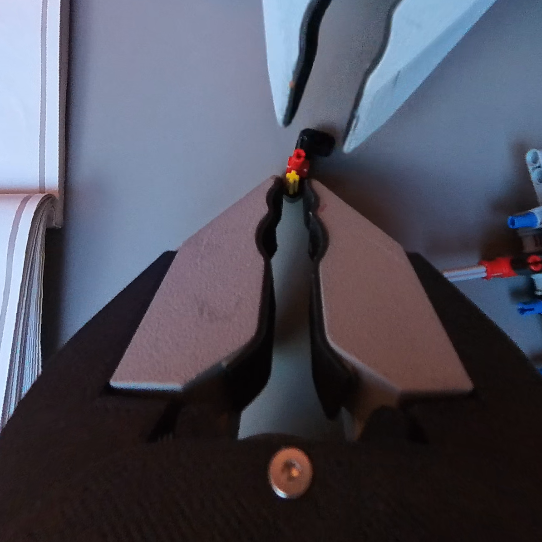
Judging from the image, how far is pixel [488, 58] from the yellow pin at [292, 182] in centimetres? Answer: ~12 cm
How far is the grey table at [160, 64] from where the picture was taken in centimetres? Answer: ~16 cm
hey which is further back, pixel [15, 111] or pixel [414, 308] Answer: Pixel [15, 111]
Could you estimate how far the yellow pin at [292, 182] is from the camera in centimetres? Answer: ~13 cm
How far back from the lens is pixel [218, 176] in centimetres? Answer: ~15 cm
